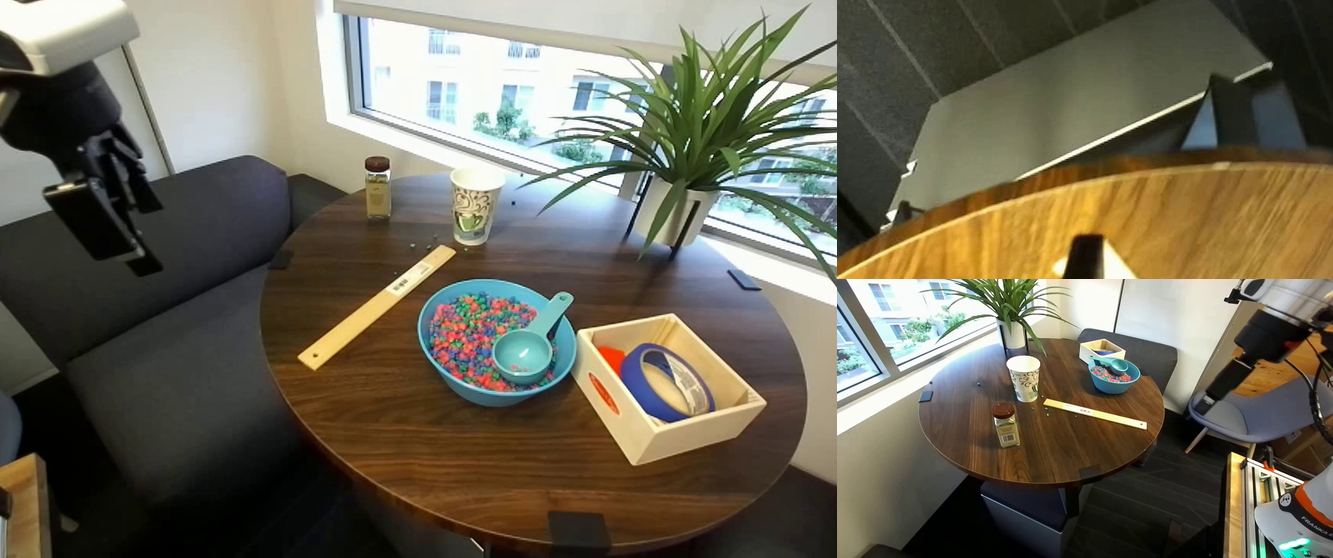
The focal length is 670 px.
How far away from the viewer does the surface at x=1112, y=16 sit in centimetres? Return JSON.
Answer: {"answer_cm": 135.2}
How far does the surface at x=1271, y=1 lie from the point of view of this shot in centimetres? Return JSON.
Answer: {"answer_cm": 135.2}
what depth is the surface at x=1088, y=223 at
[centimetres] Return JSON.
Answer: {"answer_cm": 34.5}
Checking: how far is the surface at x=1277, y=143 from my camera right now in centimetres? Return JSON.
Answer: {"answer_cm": 76.1}
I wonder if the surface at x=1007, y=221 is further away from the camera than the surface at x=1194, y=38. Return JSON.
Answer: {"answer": false}
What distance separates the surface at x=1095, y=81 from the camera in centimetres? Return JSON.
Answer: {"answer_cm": 104.9}
